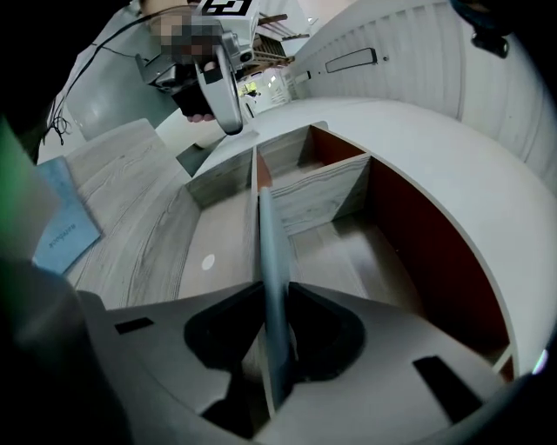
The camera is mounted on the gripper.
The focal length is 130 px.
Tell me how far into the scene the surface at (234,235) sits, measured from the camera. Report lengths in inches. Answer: Roughly 14.5 in from the viewpoint.
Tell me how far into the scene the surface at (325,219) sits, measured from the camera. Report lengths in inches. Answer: Roughly 10.9 in from the viewpoint.
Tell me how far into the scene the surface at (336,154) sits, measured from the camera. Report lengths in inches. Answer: Roughly 12.1 in from the viewpoint.
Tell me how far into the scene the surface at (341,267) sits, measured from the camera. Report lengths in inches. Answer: Roughly 8.7 in from the viewpoint.
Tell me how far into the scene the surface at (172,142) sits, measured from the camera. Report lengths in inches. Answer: Roughly 27.9 in from the viewpoint.
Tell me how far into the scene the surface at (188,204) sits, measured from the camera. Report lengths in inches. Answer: Roughly 18.5 in from the viewpoint.
